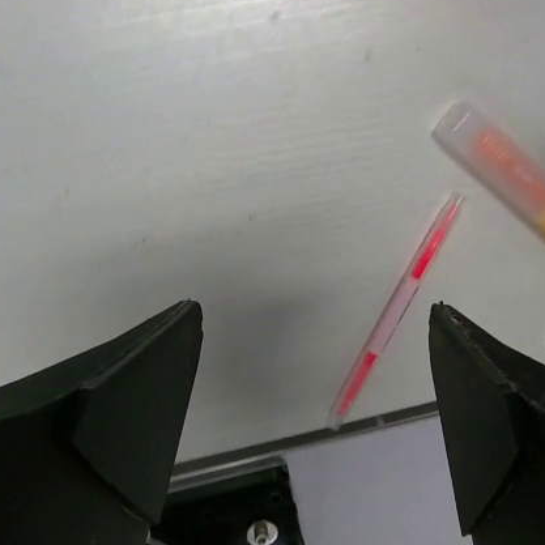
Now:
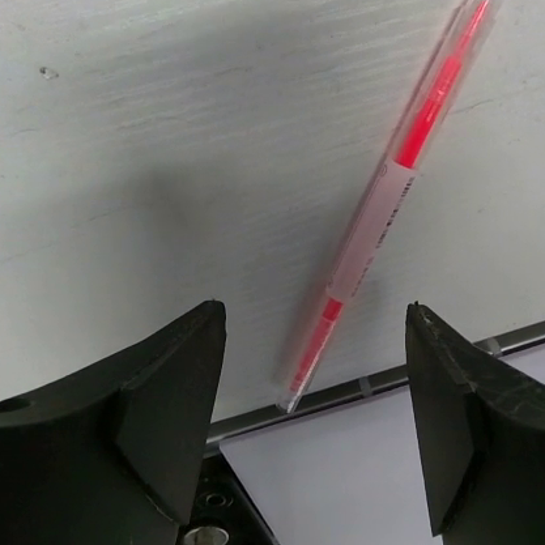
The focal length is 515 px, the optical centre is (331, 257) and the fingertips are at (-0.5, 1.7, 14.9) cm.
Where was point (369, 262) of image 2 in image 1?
[393, 330]
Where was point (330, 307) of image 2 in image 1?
[367, 358]
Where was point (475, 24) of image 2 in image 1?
[451, 214]
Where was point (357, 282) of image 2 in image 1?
[385, 342]
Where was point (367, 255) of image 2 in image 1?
[392, 326]
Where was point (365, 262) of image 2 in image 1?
[390, 330]
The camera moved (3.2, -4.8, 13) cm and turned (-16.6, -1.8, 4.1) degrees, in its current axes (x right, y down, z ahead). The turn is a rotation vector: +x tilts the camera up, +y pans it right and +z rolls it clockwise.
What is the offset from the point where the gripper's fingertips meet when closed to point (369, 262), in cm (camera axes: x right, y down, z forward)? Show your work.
Same point in image 1: (393, 330)
Lens distortion: small
With the camera's turn undone = (393, 330) rotated by (16.6, 1.8, -4.1) degrees = (409, 175)
Disparity in y = 175 - 262 = -87 px
Pixels from centre = 175 - 257 = -82 px
Depth = (focal length · move down - pixels from centre · move ahead) / disparity = (515 · (-4.8) - (-82) · 13) / (-87) = (-2472 - (-1066)) / (-87) = -1406 / (-87) = 16.2 cm
Right of the camera = (x - centre x) · depth / focal length = (369 - 331) · 16.2 / 515 = 1.2 cm
Down from the camera = (y - centre y) · depth / focal length = (262 - 257) · 16.2 / 515 = 0.2 cm
Offset = (right, down, depth) - fingertips = (1.2, 0.2, 16.2) - (-0.5, 1.7, 14.9) = (1.7, -1.5, 1.3) cm
Between the fingers? no
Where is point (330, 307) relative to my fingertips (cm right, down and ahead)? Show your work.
Same point in image 1: (367, 358)
Lens distortion: small
With the camera's turn undone = (367, 358) rotated by (16.6, 1.8, -4.1) degrees = (385, 204)
Disparity in y = 204 - 307 = -103 px
Pixels from centre = 204 - 257 = -53 px
Depth = (focal length · move down - pixels from centre · move ahead) / disparity = (515 · (-4.8) - (-53) · 13) / (-103) = (-2472 - (-689)) / (-103) = -1783 / (-103) = 17.3 cm
Right of the camera = (x - centre x) · depth / focal length = (330 - 331) · 17.3 / 515 = 0.0 cm
Down from the camera = (y - centre y) · depth / focal length = (307 - 257) · 17.3 / 515 = 1.7 cm
Offset = (right, down, depth) - fingertips = (0.0, 1.7, 17.3) - (-0.5, 1.7, 14.9) = (0.5, 0.0, 2.4) cm
Between the fingers? no
